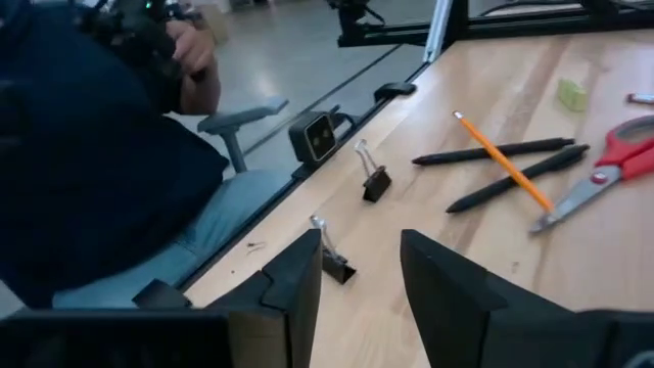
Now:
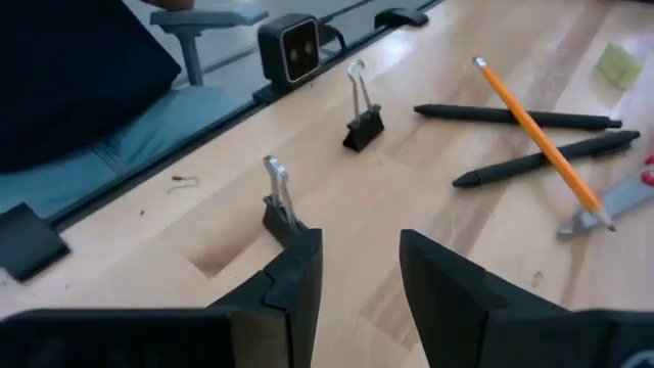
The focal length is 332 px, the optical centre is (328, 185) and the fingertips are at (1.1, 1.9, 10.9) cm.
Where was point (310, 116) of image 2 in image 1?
[336, 181]
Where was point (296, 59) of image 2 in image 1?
[318, 144]
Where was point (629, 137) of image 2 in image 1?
[579, 150]
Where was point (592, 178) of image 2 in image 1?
[553, 187]
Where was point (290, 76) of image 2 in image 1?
[316, 156]
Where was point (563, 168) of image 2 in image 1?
[524, 184]
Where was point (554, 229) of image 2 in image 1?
[526, 229]
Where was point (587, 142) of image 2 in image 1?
[547, 160]
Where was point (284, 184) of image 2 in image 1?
[325, 232]
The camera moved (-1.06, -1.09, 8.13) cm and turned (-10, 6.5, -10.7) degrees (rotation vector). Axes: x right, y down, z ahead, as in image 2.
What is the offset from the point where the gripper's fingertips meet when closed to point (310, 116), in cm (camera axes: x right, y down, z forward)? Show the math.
In image 1: (336, 181)
Lens distortion: small
With the camera's turn undone = (336, 181) rotated by (10, -6.5, 10.7) degrees = (304, 121)
Parallax in x = 304 − 310 = -6 px, too small to triangulate
Estimated depth ≈ 25.9 cm
Right of the camera = (x − centre x) × depth ÷ focal length = (310 − 328) × 25.9 ÷ 332 = -1.4 cm
Down from the camera = (y − centre y) × depth ÷ focal length = (116 − 185) × 25.9 ÷ 332 = -5.4 cm
From the fingertips = (right, down, depth) − fingertips = (-1.4, -5.4, 25.9) − (1.1, 1.9, 10.9) = (-2.5, -7.3, 15.0) cm
If I closed now, would that point be between the fingertips? no
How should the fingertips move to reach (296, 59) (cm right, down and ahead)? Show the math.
In image 1: (318, 144)
Lens distortion: small
With the camera's turn undone = (318, 144) rotated by (10, -6.5, 10.7) degrees = (293, 78)
Parallax in y = 78 − 59 = 19 px
Pixels from centre = 78 − 185 = -107 px
Depth = (focal length × move down − pixels from centre × move ahead) ÷ parallax = (332 × (-1.09) − (-107) × 8.13) ÷ 19 = (-361.88 − (-869.91)) ÷ 19 = 508.03 ÷ 19 = 26.7 cm
Right of the camera = (x − centre x) × depth ÷ focal length = (296 − 328) × 26.7 ÷ 332 = -2.6 cm
Down from the camera = (y − centre y) × depth ÷ focal length = (59 − 185) × 26.7 ÷ 332 = -10.1 cm
From the fingertips = (right, down, depth) − fingertips = (-2.6, -10.1, 26.7) − (1.1, 1.9, 10.9) = (-3.7, -12.0, 15.8) cm
If I closed now, would that point be between the fingertips? no
